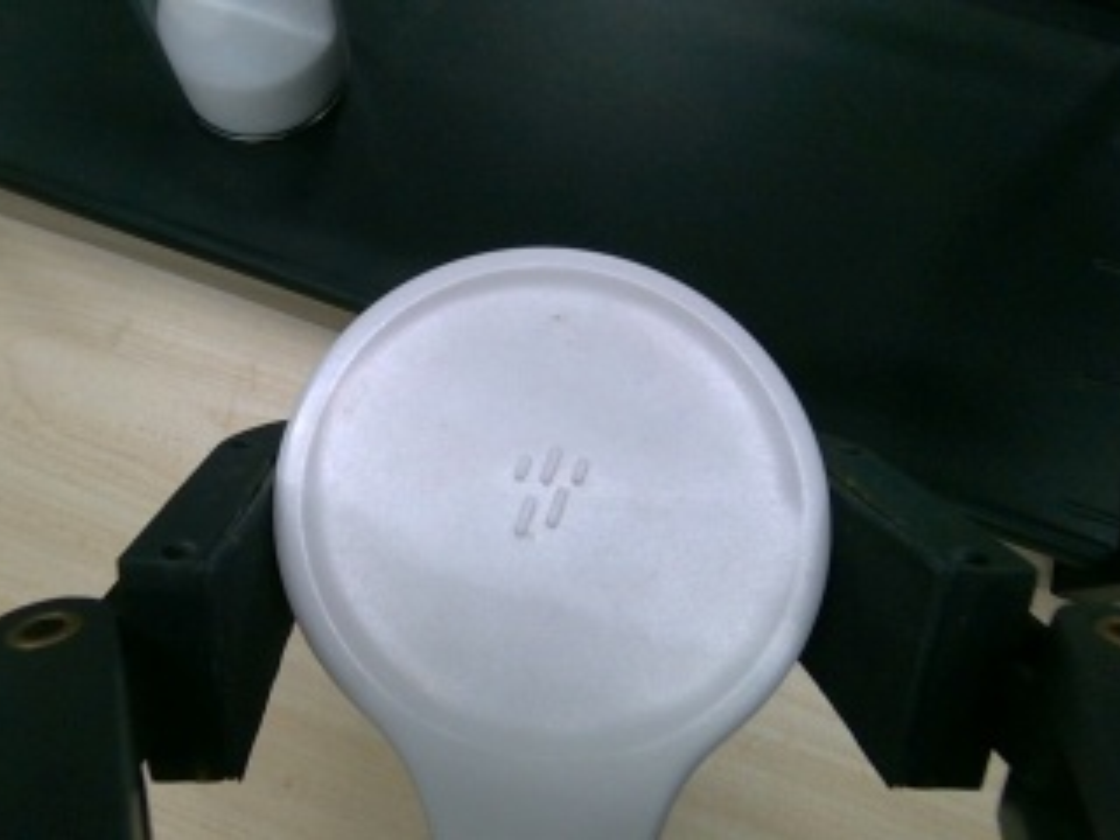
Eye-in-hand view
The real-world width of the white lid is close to 6 centimeters.
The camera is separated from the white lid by 8 centimeters.
